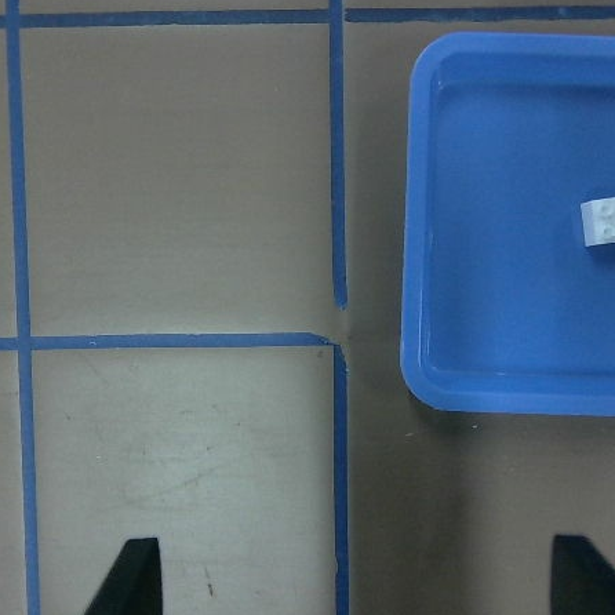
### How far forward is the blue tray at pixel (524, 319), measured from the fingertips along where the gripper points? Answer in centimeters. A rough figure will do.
33cm

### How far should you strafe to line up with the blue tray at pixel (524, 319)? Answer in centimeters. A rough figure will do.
right 15cm

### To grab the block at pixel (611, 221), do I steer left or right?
right

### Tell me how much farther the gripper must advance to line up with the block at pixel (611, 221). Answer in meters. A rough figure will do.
0.31m

